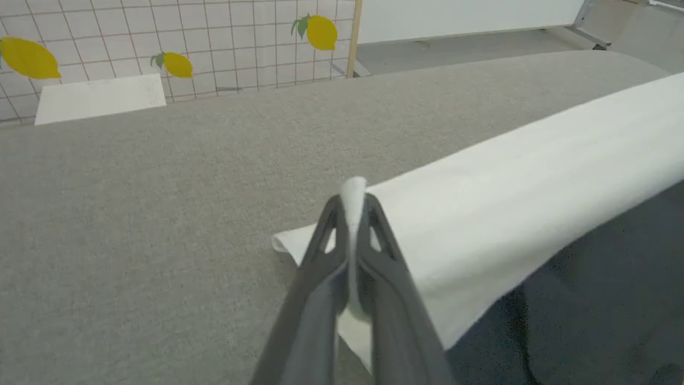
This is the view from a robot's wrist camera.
What's the depth of the lemon-printed grid panel at (88,0) in this frame (centimetres)?
about 63.2 cm
Distance of the spot at (239,276) from the lens (centimetres)?
about 21.8 cm
From this vantage point, how far off is the spot at (576,358) (centimetres)?
about 19.5 cm
Could you estimate how far the spot at (258,40) is from the camera (centimetres)?
about 82.1 cm
